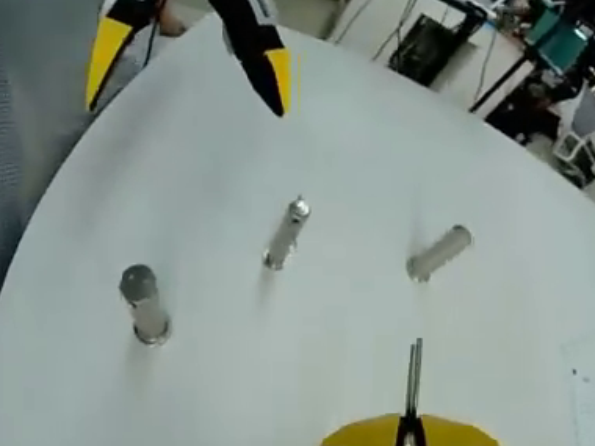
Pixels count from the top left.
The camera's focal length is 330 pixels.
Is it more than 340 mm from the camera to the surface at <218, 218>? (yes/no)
No.
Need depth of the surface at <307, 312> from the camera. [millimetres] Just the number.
232
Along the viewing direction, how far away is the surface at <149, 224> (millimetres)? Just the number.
234
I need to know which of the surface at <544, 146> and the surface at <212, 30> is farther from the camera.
surface at <544, 146>
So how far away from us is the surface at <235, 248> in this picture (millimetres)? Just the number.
245
